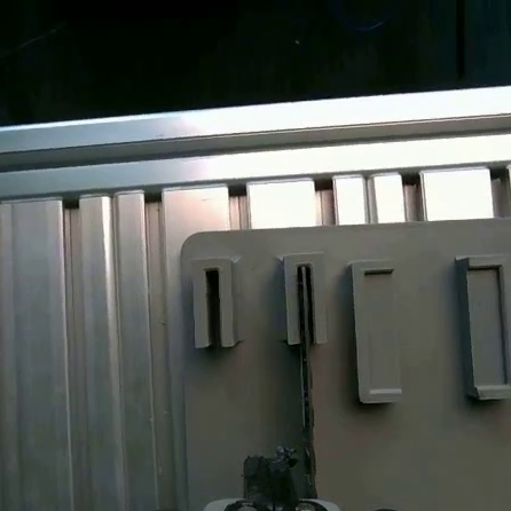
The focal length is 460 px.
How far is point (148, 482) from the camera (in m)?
0.20
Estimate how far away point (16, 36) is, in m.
1.08
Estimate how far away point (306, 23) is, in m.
1.05
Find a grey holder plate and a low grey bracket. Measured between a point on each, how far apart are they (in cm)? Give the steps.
Grey holder plate: at (456, 403), depth ≈ 19.2 cm
Low grey bracket: at (489, 331), depth ≈ 18.4 cm
Offset across the image ≈ 3.3 cm
Depth offset = 19.2 − 18.4 = 0.8 cm
Distance = √(offset across the image² + depth offset²) = √(3.3² + 0.8²) = 3.4 cm
